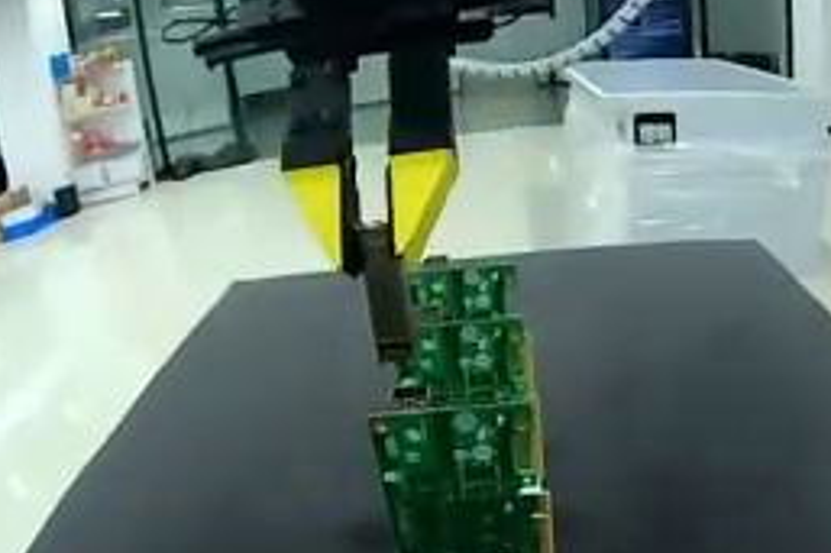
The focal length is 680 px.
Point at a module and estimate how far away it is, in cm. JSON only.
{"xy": [457, 428], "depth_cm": 26.3}
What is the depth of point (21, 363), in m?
2.59
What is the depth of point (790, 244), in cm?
246.9
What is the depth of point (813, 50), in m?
4.53
